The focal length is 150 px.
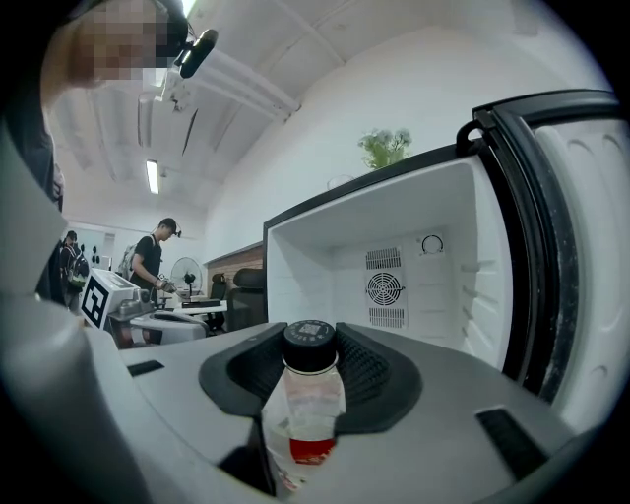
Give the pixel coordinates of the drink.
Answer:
(307, 395)

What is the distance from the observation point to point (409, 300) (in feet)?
1.012

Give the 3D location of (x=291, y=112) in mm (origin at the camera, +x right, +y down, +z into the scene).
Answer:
(-260, -1590, 1345)

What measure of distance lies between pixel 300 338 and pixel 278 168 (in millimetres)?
1569

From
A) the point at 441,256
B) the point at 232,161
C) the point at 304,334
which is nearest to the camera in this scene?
the point at 304,334

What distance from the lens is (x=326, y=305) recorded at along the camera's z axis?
17.37 inches

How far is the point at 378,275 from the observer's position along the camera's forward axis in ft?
1.196

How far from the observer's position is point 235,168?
2401mm

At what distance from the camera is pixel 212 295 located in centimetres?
219.0

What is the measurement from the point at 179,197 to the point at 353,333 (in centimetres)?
508.6

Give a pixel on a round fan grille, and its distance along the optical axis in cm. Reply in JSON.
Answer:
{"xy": [384, 288], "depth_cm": 35.0}

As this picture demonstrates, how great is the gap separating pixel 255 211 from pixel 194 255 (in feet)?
10.238

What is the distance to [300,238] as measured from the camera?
356 millimetres

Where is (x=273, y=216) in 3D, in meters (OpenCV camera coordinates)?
(-0.373, -0.309, 1.300)

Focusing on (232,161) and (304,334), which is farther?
(232,161)

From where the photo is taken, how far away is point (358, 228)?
0.991 ft

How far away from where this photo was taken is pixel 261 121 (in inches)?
65.10

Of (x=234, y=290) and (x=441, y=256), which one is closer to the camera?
(x=441, y=256)

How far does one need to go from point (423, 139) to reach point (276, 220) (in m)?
0.797
